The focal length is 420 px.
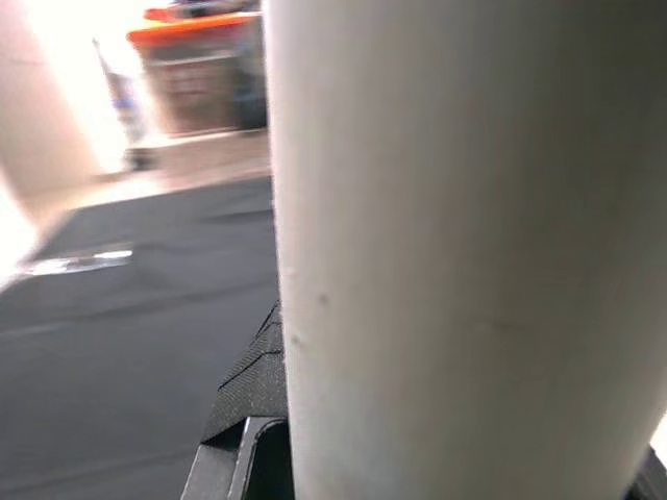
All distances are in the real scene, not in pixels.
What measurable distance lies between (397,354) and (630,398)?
0.095ft

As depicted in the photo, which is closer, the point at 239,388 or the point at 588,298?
the point at 588,298

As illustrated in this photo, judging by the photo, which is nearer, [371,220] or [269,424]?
[371,220]

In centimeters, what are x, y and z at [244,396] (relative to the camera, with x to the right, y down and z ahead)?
(-1.4, 2.4, 6.7)

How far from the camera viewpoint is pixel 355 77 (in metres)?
0.039

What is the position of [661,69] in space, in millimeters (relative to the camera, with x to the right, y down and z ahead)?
(27, -15, 35)

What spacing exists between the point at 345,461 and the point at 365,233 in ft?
0.112

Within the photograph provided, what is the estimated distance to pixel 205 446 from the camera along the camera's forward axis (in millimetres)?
64

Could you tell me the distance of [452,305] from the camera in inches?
1.75

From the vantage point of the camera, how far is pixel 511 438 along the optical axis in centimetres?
5.1

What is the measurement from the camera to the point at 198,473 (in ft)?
0.199

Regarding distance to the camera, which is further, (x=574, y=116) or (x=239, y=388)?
(x=239, y=388)

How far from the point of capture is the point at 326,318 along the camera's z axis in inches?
2.02

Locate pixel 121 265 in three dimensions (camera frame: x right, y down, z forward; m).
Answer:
(-0.272, 0.025, 0.538)

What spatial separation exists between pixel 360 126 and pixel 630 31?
0.023 meters

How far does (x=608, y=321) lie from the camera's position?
0.044 m

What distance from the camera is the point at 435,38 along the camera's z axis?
0.036 meters

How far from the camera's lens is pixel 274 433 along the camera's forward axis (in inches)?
2.55

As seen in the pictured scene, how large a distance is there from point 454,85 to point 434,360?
0.096 feet

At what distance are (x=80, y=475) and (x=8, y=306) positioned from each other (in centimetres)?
30.4

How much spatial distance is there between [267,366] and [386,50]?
0.172 feet
